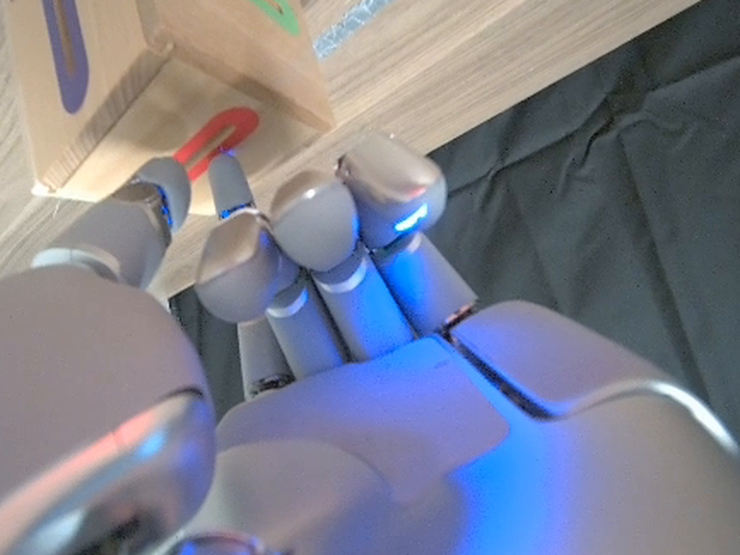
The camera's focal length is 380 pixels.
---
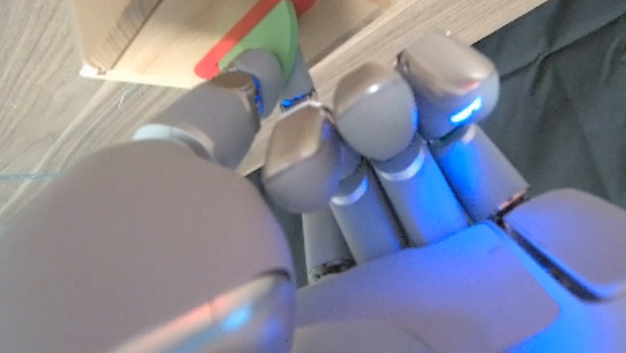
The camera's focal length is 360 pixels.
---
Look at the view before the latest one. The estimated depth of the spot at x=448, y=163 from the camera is 50.9 cm.
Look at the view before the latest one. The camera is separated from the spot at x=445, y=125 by 43.2 cm.
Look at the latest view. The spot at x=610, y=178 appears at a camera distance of 38.3 cm.
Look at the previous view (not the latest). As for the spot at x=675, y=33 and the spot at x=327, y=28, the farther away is the spot at x=675, y=33.
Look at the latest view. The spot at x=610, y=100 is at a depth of 37.4 cm.
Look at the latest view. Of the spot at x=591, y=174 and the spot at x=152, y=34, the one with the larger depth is the spot at x=591, y=174.
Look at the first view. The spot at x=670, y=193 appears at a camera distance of 43.5 cm.
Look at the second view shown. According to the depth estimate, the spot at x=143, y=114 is 37.7 cm from the camera.
